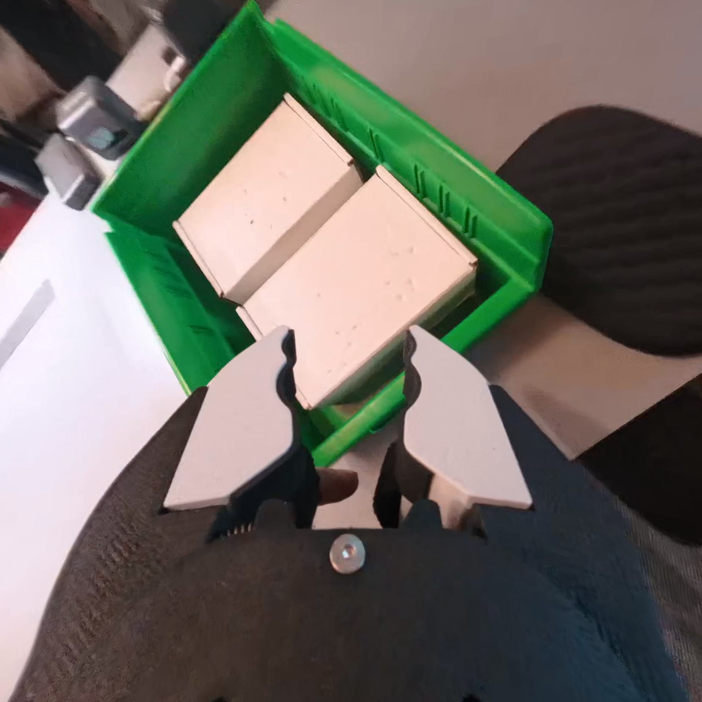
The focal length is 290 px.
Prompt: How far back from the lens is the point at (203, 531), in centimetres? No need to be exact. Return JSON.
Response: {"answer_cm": 6}

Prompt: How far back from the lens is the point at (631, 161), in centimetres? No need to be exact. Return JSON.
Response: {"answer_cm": 20}

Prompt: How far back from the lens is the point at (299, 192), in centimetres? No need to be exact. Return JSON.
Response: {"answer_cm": 24}

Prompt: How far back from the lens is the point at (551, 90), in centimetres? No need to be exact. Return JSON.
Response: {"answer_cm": 24}

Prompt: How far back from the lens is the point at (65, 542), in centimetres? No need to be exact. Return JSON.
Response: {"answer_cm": 37}

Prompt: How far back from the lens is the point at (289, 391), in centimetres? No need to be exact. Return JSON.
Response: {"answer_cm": 10}

